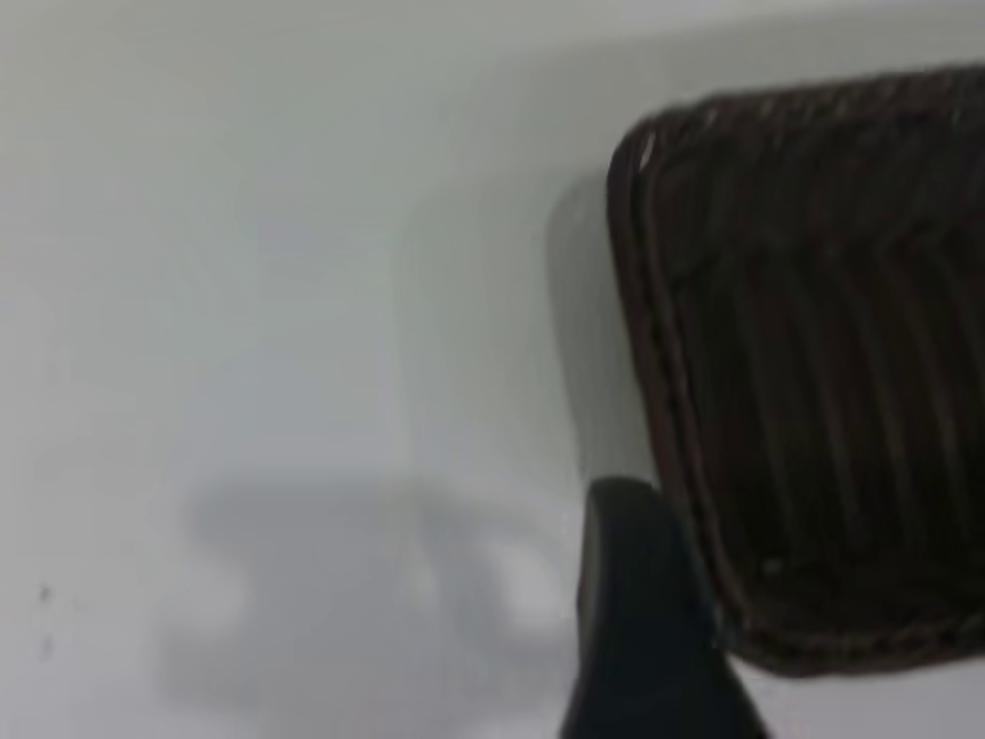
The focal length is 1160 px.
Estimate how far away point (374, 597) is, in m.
0.466
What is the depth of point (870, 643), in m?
0.364
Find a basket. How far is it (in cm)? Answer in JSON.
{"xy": [813, 378], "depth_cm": 47.5}
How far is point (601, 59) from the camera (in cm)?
52.4
